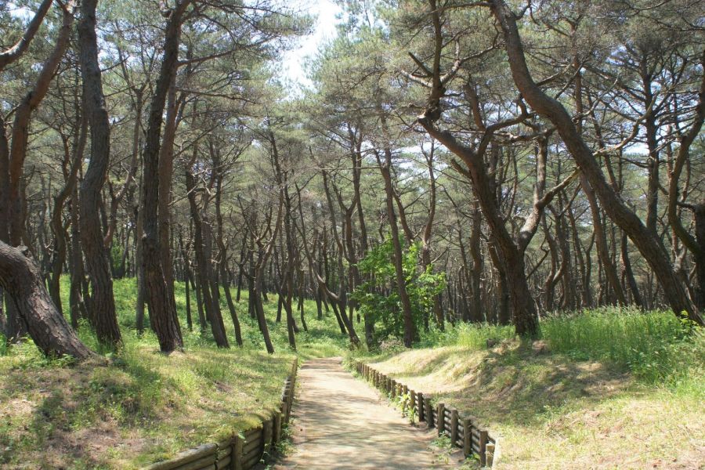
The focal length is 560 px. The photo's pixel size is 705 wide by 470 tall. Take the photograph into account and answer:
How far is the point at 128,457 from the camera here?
4.49m

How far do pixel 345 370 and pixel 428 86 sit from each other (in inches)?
437

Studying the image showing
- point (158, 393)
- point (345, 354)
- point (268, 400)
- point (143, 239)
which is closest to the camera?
point (158, 393)

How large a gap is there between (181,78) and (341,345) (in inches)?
735

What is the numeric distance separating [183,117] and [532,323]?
30.7ft

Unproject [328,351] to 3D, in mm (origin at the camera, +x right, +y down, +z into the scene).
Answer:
(-1130, 5501, 26547)

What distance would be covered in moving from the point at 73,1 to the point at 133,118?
21.0 ft

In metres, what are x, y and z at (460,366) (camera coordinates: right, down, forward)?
(1.93, 2.33, 9.96)

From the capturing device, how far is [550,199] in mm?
9805

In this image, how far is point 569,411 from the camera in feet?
18.8

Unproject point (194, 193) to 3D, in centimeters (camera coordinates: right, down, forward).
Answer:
(-478, -127, 1698)

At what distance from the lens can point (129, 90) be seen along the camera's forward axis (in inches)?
603

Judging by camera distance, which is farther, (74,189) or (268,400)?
(74,189)

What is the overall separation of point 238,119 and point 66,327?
9356mm

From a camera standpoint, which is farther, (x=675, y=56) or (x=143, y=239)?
(x=675, y=56)

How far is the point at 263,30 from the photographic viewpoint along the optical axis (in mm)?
10828

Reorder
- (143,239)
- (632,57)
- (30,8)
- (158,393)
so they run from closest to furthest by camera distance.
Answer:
(158,393) < (143,239) < (30,8) < (632,57)

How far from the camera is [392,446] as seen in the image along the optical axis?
6.99 m

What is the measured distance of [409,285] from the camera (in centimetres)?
1831

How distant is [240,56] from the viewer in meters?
12.3

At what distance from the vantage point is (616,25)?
10508 millimetres

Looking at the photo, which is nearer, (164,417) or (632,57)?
(164,417)

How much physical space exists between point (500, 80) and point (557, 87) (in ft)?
4.51
